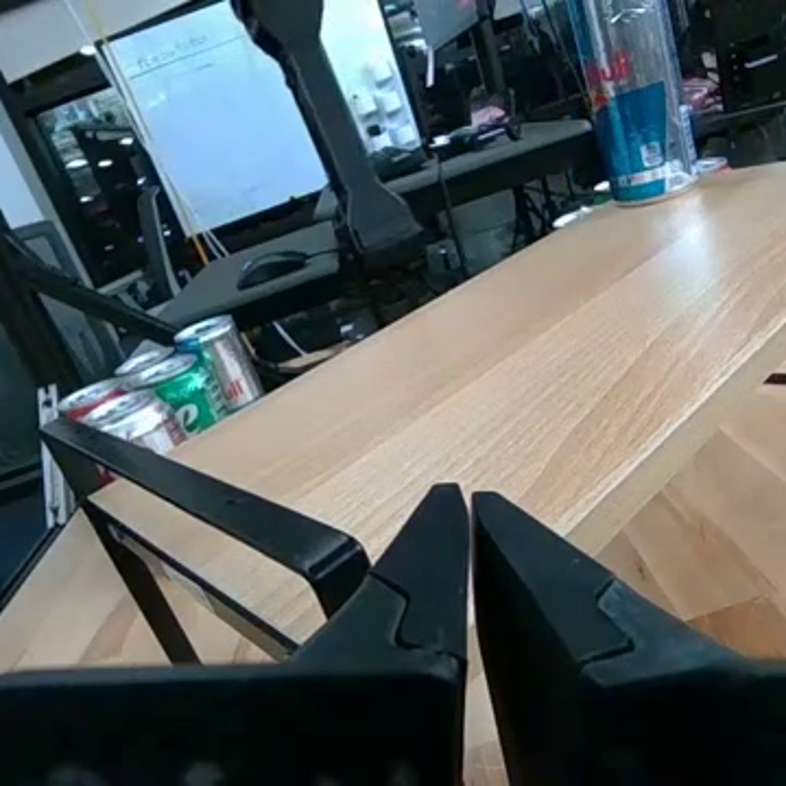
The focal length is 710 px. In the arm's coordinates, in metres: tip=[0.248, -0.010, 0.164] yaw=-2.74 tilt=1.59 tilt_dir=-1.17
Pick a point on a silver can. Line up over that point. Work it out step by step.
Silver can: pixel (136, 418)
Going straight down, the gripper lands: below the picture
Error right in the picture ≈ -0.231 m
Error up in the picture ≈ 0.350 m
Picture right, in the arm's axes = (cos(yaw), sin(yaw)) = (cos(-2.74), sin(-2.74)) = (-0.920, -0.391)
Picture up, in the arm's axes = (-sin(yaw), cos(yaw)) = (0.391, -0.920)
Move = error right * picture right + error up * picture up = -0.231 * (-0.920, -0.391) + 0.350 * (0.391, -0.920) = (0.349, -0.232) m
Goal = tip + move = (0.248, -0.010) + (0.349, -0.232) = (0.597, -0.242) m
Length of the move = sqrt(0.349^2 + (-0.232)^2) = 0.419 m
Already lined up (within 0.02 m)? 0.419 >= 0.02, so no
